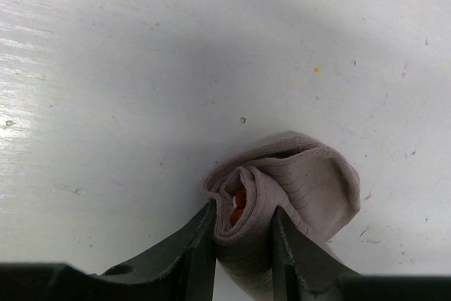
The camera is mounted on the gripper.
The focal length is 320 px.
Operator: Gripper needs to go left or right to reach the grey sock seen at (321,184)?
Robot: Right!
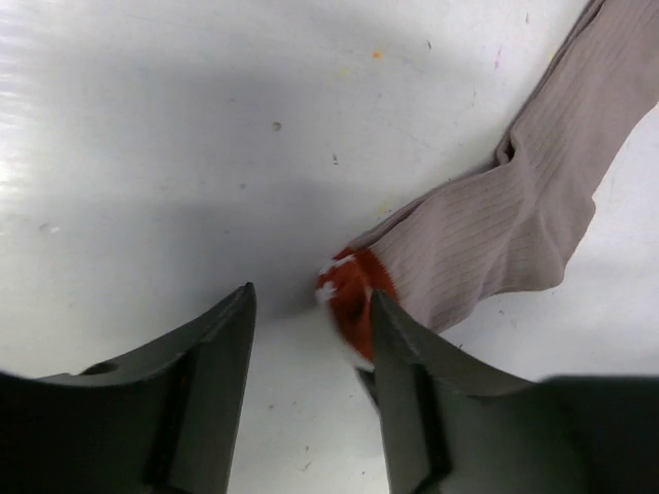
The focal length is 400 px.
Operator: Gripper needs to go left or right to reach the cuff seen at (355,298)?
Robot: Right!
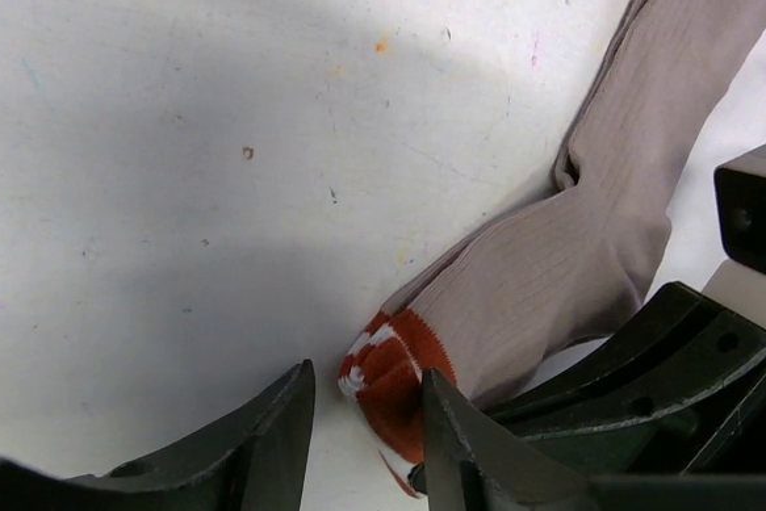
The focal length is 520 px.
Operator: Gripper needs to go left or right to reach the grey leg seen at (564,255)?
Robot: Right!
